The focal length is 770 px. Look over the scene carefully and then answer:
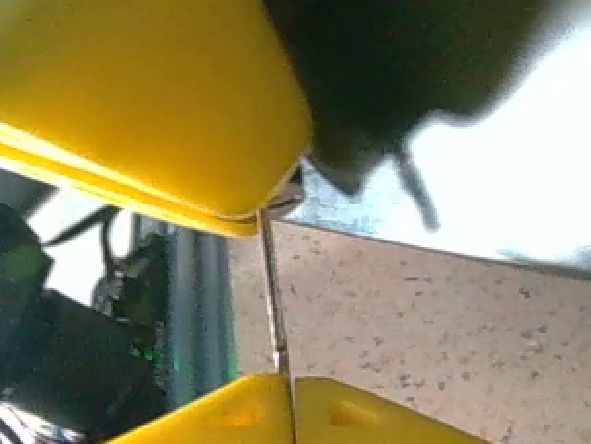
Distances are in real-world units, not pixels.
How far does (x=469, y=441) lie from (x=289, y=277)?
307mm

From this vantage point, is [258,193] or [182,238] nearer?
[258,193]

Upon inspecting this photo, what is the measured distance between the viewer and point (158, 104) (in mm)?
76

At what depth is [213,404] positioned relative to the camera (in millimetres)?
85

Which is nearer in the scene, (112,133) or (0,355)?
(112,133)

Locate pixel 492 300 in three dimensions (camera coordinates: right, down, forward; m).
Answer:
(0.071, 0.028, 0.283)

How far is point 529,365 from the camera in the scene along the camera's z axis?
0.259 metres

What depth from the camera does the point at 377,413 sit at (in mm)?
82

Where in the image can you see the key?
[274, 310]

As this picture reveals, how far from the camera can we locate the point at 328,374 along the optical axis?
328 millimetres

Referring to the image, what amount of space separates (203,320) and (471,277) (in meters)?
0.169

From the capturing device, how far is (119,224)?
556 mm

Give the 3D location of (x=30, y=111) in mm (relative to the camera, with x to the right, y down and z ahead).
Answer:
(-24, -10, 69)

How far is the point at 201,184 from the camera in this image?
8.3 centimetres

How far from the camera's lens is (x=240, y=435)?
0.078 metres

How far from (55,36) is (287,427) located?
0.044m

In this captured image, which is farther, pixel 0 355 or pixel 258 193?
pixel 0 355
